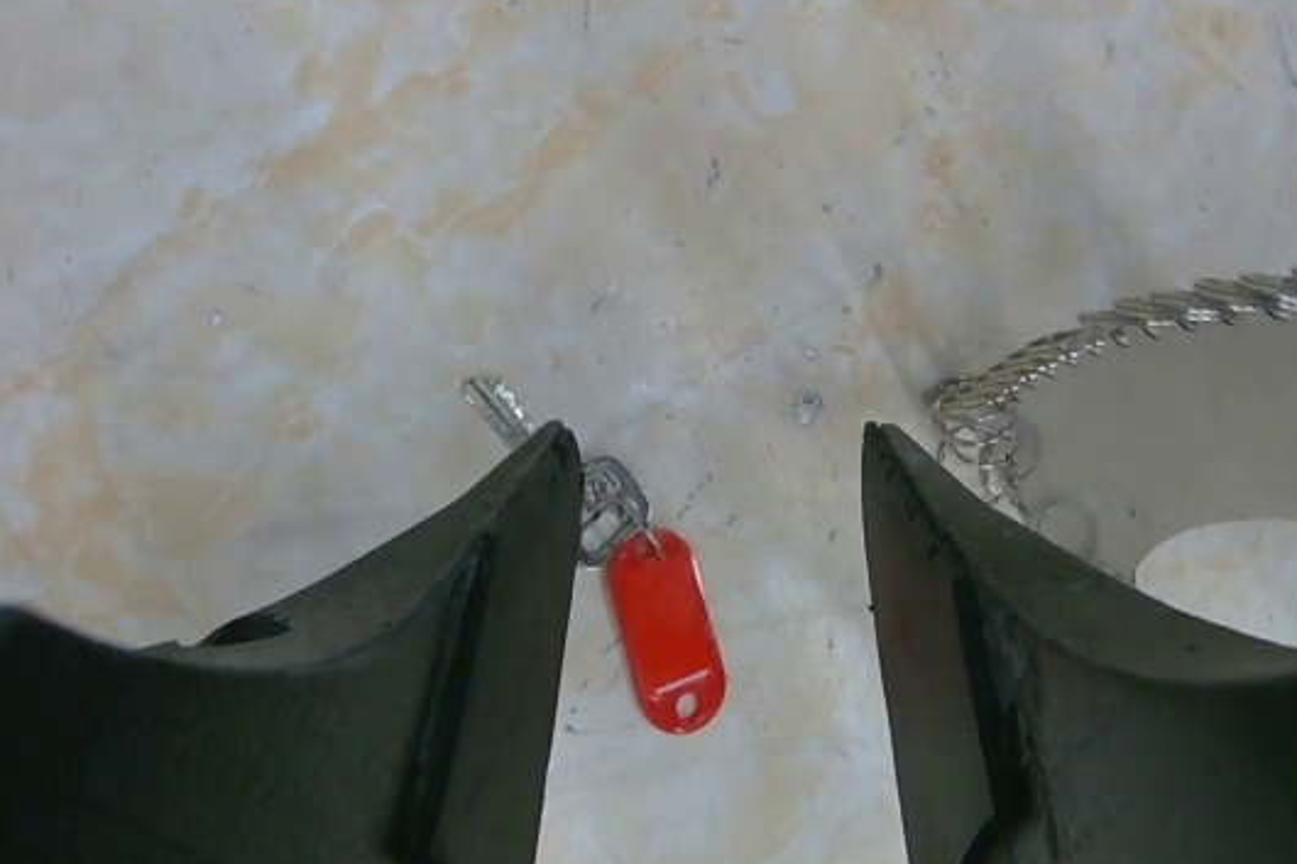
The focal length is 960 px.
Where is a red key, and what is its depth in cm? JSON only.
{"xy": [652, 571], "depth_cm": 22.7}
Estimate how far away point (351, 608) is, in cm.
7.9
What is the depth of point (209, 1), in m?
0.210
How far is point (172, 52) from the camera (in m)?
0.206
